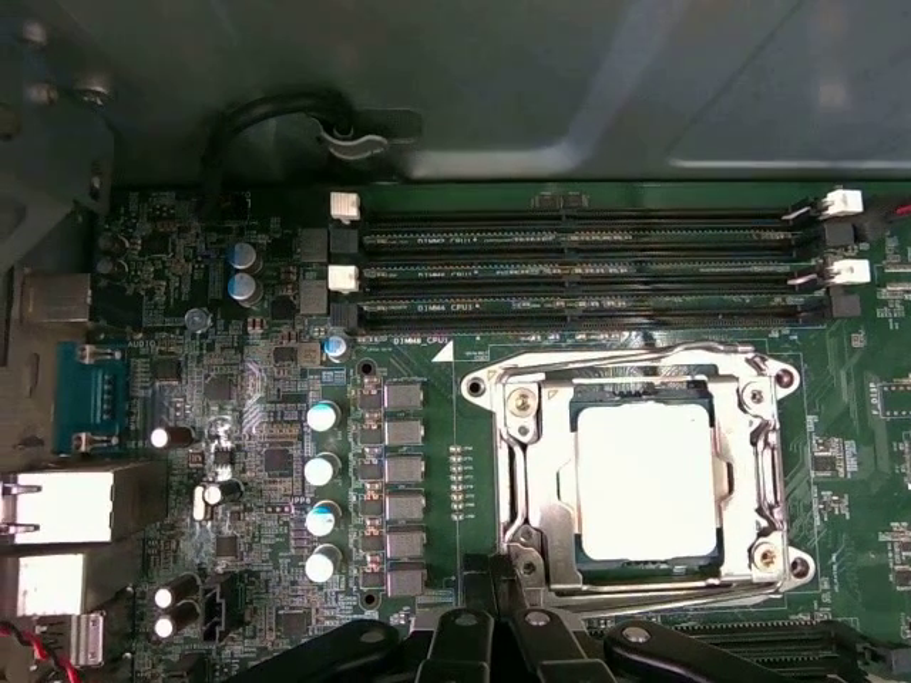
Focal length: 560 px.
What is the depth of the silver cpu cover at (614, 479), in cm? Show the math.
True size ≈ 8.2 cm
Edges: (499, 489), (780, 467)
Apparent size = √((780 − 499)² + (489 − 467)²) = 282 px
Distance = focal length × true size ÷ apparent size = 560 × 8.2 ÷ 282 = 16.3 cm
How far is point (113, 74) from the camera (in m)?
0.12
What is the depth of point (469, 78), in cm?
12.8
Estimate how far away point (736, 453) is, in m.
0.16
